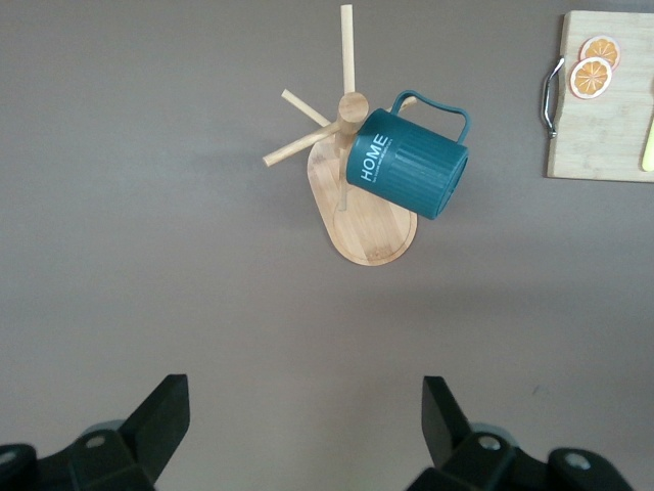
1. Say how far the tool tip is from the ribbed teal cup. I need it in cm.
around 25.4 cm
